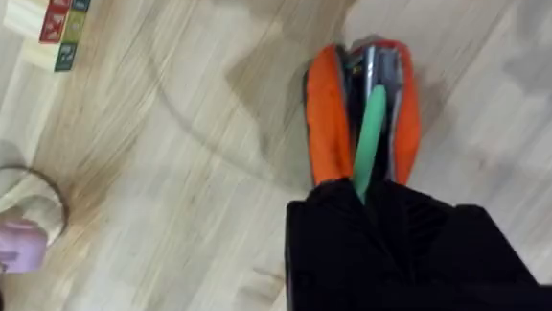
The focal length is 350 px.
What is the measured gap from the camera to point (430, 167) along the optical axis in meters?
0.386

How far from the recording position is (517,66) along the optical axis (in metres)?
0.357

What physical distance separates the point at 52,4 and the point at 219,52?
14.4cm

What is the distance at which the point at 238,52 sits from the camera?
355mm

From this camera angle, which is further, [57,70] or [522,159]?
[522,159]

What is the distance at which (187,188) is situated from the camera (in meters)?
0.393

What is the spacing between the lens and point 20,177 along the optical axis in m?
0.381

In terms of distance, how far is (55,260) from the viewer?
417 mm

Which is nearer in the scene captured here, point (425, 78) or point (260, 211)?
point (425, 78)

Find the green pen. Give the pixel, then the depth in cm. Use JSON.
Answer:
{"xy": [370, 138], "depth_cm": 19.2}

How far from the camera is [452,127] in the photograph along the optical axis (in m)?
0.374

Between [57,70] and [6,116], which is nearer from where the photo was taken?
[57,70]

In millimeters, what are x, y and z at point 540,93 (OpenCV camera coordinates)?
(278, -65, 365)

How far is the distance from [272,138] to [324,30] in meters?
0.122

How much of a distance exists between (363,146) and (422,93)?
0.209m

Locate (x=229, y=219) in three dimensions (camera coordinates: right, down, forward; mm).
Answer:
(-54, 74, 402)

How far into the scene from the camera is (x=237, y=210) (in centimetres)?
40.0

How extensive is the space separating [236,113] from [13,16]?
0.203 meters
